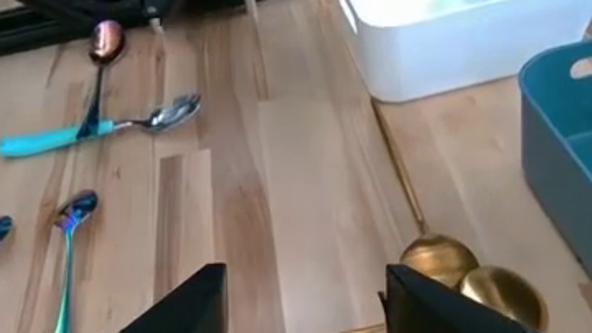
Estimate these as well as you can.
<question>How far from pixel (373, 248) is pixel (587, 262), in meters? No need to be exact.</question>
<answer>~0.13 m</answer>
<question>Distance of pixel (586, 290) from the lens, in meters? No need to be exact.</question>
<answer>That's 0.33 m.</answer>
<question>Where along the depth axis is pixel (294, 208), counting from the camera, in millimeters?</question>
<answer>Somewhere near 400 mm.</answer>
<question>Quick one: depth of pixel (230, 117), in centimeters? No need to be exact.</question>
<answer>Roughly 48 cm.</answer>
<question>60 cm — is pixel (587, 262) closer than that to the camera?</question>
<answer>Yes.</answer>
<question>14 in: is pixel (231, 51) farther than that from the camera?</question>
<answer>Yes.</answer>
